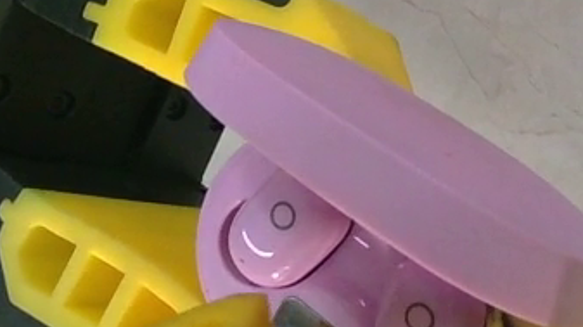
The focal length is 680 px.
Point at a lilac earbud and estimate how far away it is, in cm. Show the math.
Location: (284, 230)
Edges: (247, 198), (316, 267)
Size in the image = sqrt((316 - 247)^2 + (267 - 198)^2) = 98 px
Real size ≈ 1.5 cm
Distance = focal length * real size / size in the image = 680 * 1.5 / 98 = 10.4 cm
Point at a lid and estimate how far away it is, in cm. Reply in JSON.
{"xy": [388, 158], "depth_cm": 7.0}
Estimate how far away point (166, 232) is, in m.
0.133
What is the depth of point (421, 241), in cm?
6.8
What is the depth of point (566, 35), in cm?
34.4
